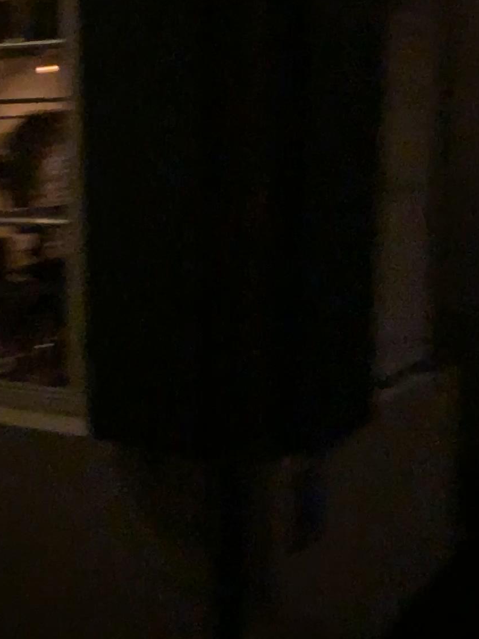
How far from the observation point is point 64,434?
2410mm

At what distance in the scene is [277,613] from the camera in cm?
226

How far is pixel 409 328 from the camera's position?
3087 millimetres

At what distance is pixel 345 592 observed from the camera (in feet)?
8.41

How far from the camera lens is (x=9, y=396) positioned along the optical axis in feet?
8.47

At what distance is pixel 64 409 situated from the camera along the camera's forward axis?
248cm

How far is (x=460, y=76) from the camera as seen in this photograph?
3.58 m

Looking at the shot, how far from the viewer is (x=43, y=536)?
2495mm

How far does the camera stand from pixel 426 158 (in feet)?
10.3
